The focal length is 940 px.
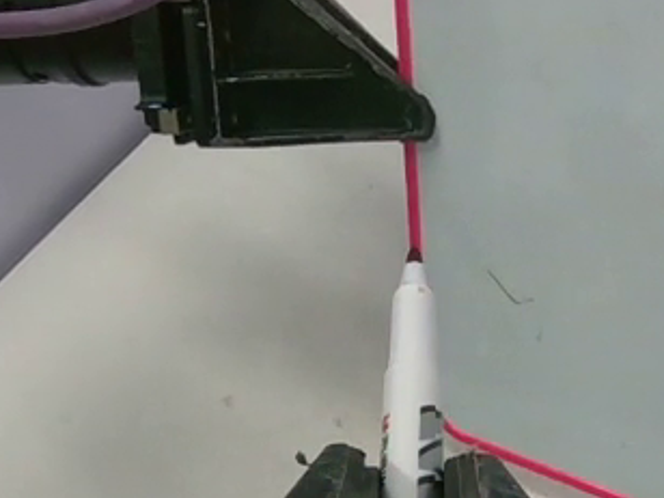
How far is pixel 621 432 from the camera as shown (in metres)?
0.361

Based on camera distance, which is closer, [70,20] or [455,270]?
[70,20]

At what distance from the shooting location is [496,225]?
36.1cm

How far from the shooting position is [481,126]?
34.5 centimetres

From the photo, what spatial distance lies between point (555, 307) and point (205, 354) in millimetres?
246

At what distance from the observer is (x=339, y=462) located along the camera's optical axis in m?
0.130

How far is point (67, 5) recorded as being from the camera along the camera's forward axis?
0.354m

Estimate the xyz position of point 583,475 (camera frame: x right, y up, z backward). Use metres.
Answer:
(0.108, -0.097, -0.387)

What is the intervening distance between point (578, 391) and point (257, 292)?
238 mm

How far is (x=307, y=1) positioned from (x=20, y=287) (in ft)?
1.242

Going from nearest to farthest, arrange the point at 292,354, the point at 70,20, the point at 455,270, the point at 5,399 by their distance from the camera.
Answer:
1. the point at 70,20
2. the point at 455,270
3. the point at 292,354
4. the point at 5,399

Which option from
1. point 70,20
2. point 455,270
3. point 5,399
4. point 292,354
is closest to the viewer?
point 70,20

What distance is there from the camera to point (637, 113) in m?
0.297

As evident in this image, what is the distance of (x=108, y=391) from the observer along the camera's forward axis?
0.557 m

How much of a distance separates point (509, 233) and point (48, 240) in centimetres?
40.4

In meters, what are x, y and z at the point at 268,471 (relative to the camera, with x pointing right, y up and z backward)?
(-0.032, -0.114, -0.476)

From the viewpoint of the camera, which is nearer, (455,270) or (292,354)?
(455,270)

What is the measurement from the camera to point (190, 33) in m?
0.343

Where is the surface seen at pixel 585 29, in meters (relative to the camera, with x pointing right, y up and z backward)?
(0.080, 0.069, -0.297)

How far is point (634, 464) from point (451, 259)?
113 mm

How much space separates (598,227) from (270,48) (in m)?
0.134

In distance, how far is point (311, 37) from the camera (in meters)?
0.350

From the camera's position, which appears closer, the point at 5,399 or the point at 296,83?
the point at 296,83
